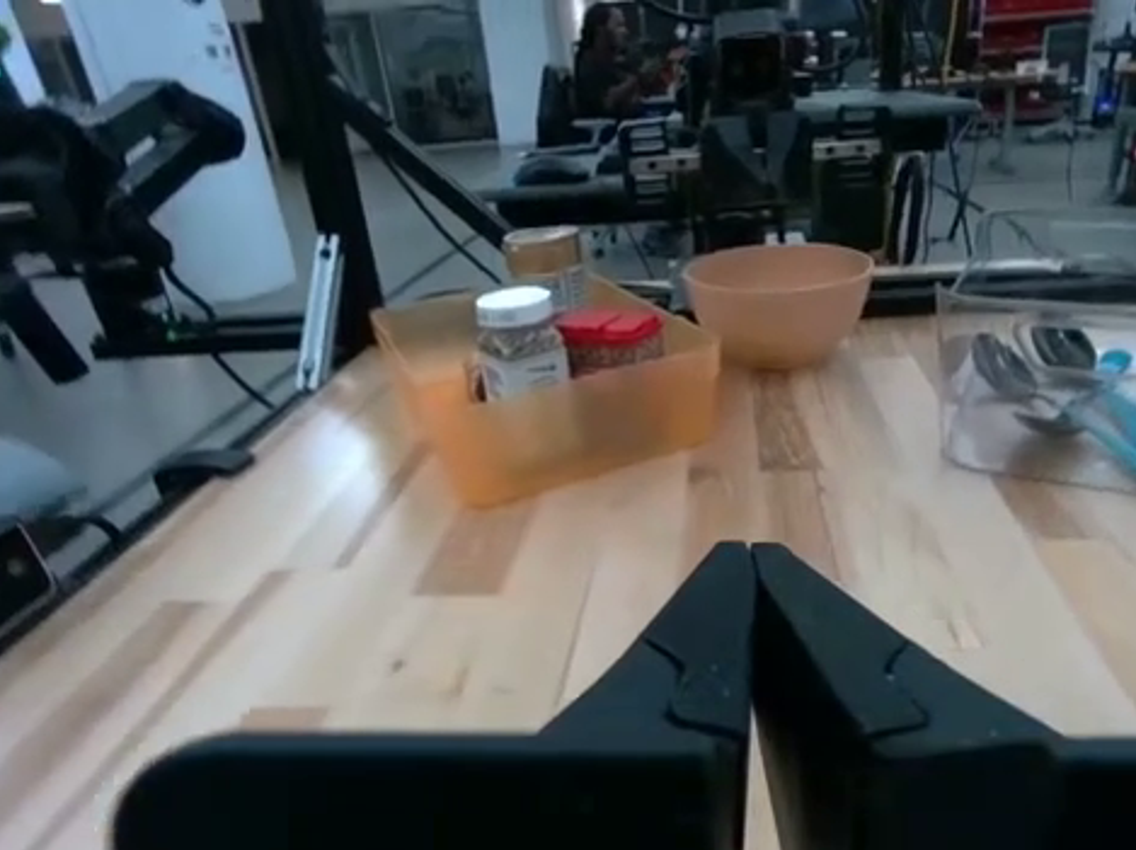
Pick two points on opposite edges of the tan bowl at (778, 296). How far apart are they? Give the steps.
Actual size ≈ 13.1 cm
Edges: (691, 306), (863, 306)
Apparent size = 863 - 691 = 172 px
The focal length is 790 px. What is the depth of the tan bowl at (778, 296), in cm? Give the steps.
Depth = focal length × actual size / apparent size = 790 × 13.1 / 172 = 60.2 cm
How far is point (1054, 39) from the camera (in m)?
4.20
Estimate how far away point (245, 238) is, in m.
4.04
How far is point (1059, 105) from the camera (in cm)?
432.3
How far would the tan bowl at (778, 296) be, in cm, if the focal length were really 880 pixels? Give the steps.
Depth = focal length × actual size / apparent size = 880 × 13.1 / 172 = 67.0 cm
